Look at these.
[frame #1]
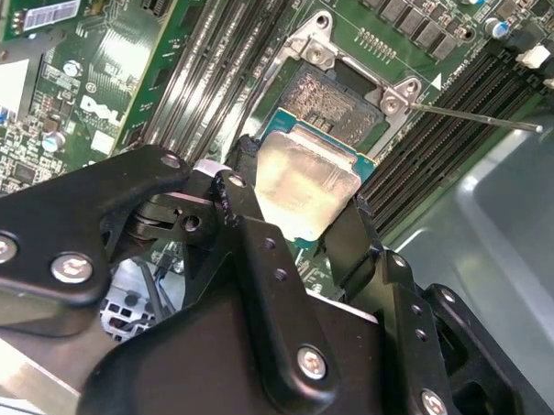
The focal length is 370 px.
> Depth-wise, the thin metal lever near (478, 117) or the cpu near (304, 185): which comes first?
the cpu
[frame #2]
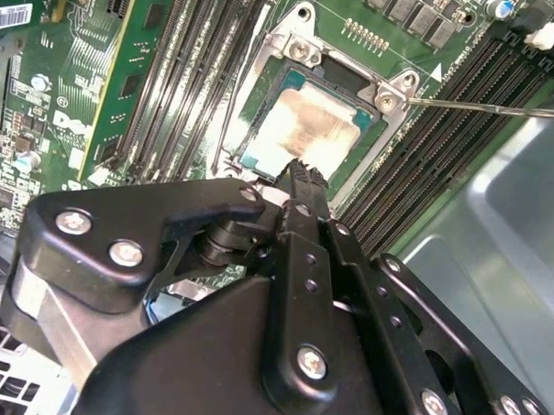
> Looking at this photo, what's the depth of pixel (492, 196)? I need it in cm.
18.2 cm
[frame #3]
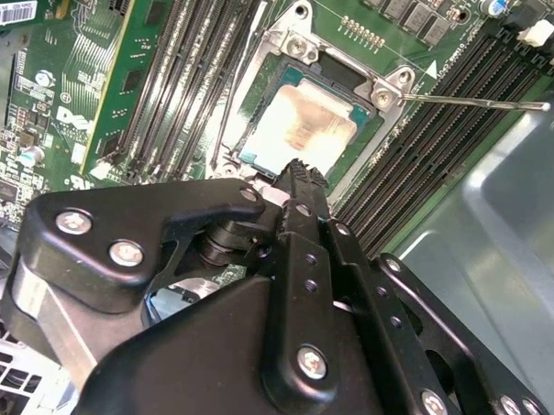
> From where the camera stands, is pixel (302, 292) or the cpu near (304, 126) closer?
pixel (302, 292)
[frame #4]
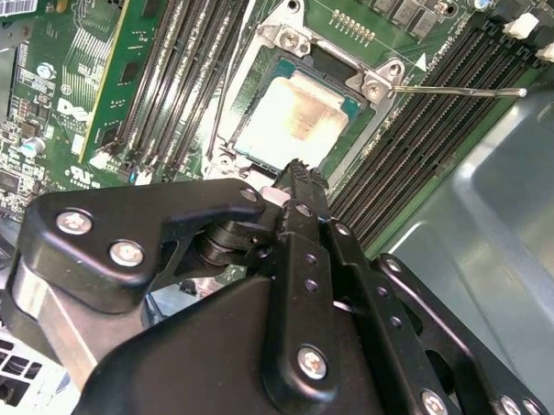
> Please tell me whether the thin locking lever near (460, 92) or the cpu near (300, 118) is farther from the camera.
the cpu
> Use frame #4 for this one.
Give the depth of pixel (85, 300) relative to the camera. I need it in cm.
6.5 cm
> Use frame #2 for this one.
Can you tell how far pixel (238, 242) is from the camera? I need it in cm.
10.9 cm
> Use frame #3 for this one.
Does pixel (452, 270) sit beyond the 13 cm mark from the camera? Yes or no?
yes
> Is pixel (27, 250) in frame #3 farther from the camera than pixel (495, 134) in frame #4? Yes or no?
no
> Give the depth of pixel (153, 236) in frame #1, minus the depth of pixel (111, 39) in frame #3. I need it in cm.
-6.2 cm
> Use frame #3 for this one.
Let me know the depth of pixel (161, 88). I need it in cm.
17.0 cm
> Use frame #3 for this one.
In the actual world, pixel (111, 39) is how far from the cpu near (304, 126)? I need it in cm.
9.6 cm
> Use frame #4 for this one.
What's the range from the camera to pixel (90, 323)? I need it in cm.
6.3 cm
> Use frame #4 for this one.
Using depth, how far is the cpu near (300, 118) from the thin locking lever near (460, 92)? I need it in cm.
7.4 cm
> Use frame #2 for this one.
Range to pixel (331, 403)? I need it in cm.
6.4 cm
